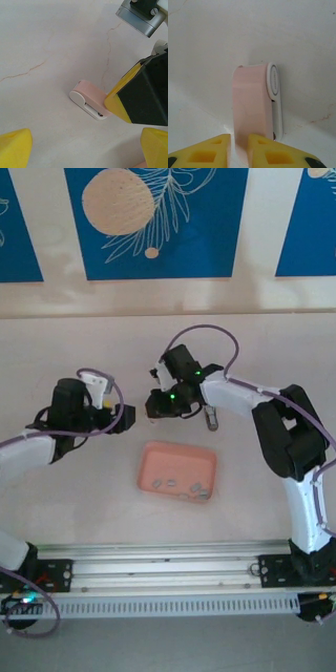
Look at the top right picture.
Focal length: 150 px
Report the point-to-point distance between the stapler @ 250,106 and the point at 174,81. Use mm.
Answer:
116 mm
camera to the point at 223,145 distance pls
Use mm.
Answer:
73 mm
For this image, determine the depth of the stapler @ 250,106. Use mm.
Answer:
92 mm
